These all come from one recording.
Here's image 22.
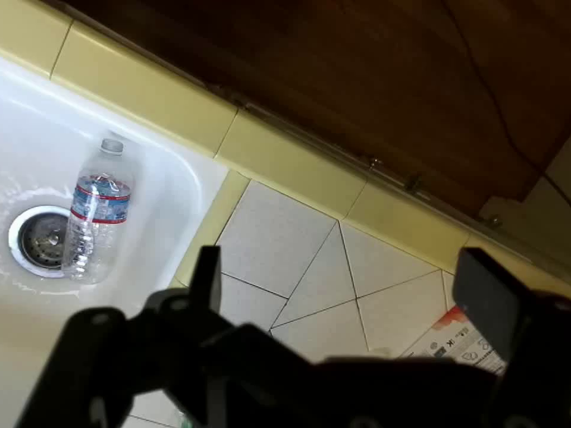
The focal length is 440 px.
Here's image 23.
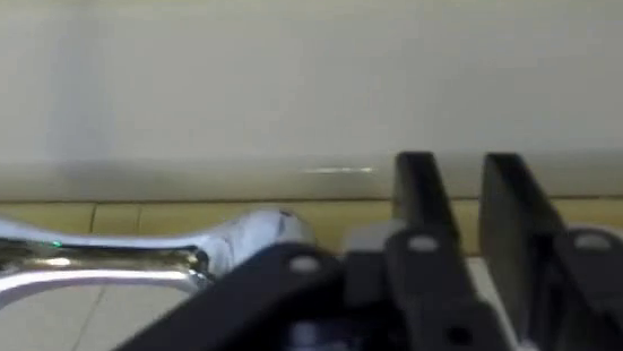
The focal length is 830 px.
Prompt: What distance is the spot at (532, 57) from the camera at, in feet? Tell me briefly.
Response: Roughly 1.5 feet from the viewpoint.

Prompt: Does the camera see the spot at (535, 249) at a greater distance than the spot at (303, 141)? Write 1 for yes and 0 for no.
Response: 0

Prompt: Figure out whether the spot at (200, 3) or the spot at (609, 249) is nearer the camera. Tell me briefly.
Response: Should be the spot at (609, 249).

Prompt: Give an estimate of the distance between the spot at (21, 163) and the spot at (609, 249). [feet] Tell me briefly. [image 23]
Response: About 1.2 feet.

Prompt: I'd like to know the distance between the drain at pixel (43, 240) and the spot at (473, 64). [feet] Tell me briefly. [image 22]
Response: Somewhere around 4.6 feet.

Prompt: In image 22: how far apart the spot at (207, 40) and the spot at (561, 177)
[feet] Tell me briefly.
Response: Around 4.3 feet, point to point.

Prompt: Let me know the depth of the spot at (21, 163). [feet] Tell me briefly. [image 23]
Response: About 1.4 feet.

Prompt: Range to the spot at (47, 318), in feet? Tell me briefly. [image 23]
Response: Somewhere near 1.3 feet.

